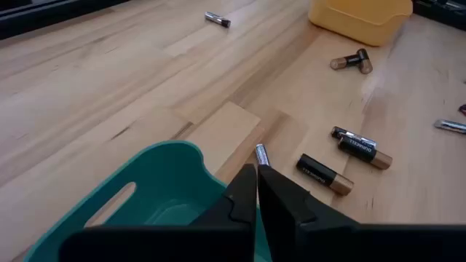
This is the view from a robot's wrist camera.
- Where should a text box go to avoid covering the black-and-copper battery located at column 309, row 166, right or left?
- left
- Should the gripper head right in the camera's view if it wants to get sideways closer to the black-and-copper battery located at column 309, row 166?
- yes
